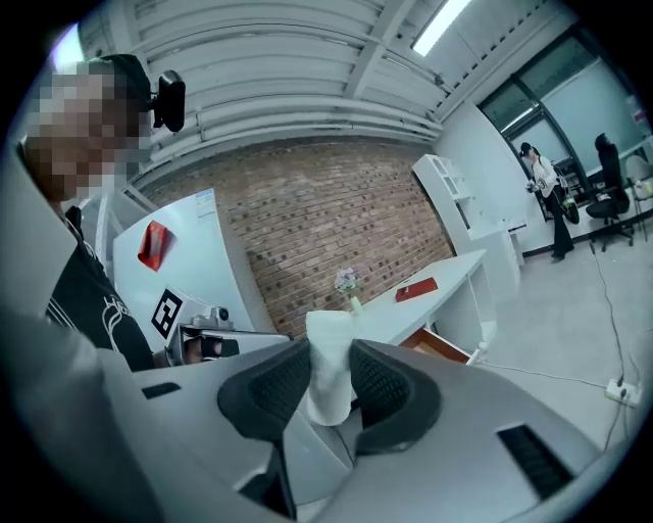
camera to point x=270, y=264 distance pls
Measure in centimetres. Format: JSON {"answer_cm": 110.8}
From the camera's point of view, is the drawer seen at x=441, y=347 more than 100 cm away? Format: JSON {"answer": false}
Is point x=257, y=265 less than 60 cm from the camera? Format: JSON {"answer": false}
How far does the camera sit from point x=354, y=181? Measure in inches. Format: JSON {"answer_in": 58.8}
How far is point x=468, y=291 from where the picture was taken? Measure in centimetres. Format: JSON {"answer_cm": 86.0}
